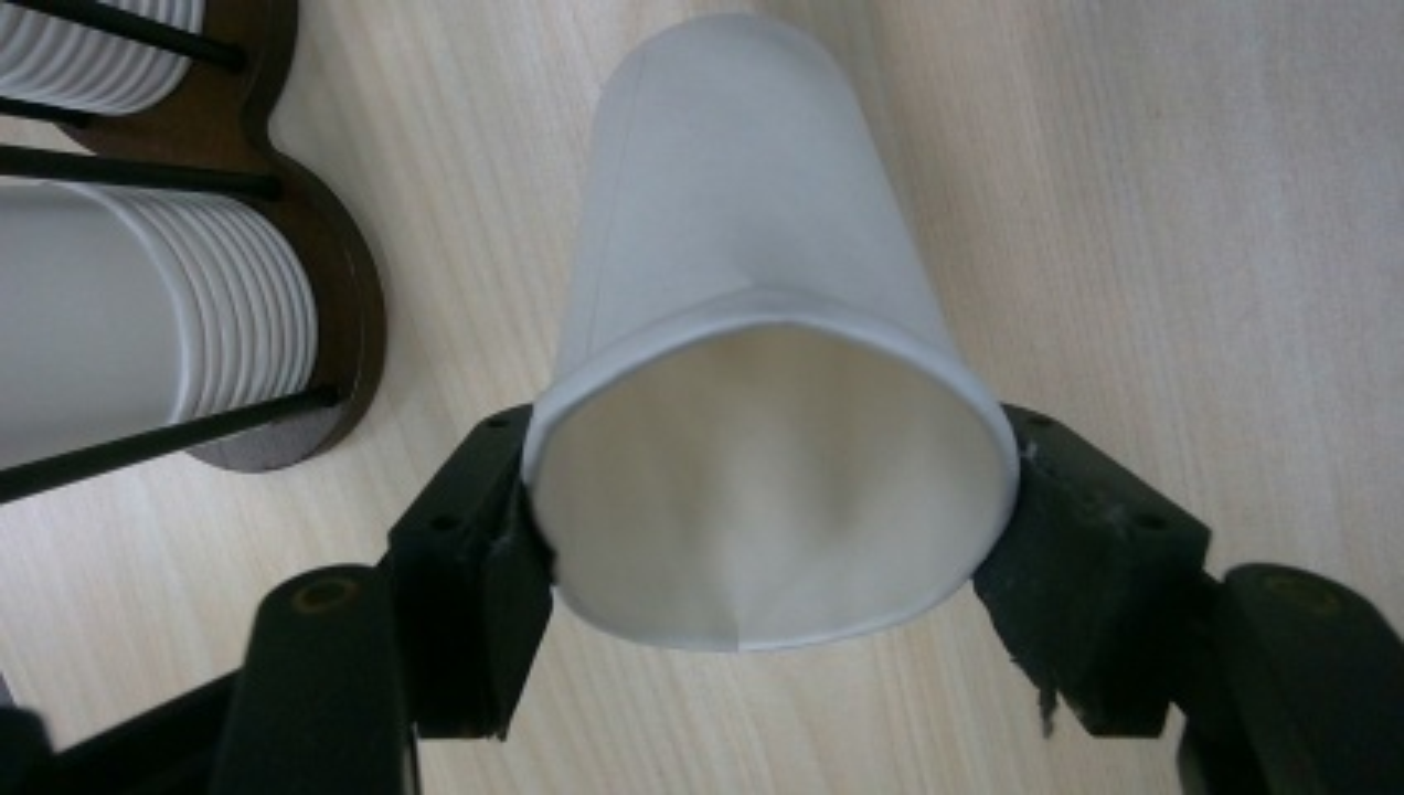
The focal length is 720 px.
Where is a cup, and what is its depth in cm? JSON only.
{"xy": [703, 458], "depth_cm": 10.4}
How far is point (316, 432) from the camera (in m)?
0.229
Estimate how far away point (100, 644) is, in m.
0.290
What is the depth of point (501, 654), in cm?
7.4
